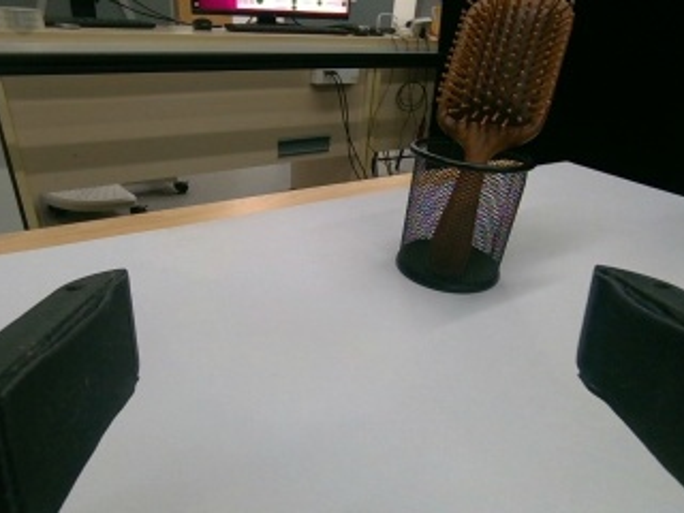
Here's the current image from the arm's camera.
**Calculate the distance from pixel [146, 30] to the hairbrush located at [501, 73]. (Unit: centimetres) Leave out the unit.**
121.0

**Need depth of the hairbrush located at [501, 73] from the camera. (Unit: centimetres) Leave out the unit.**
34.2

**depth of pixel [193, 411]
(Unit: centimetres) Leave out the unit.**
23.1

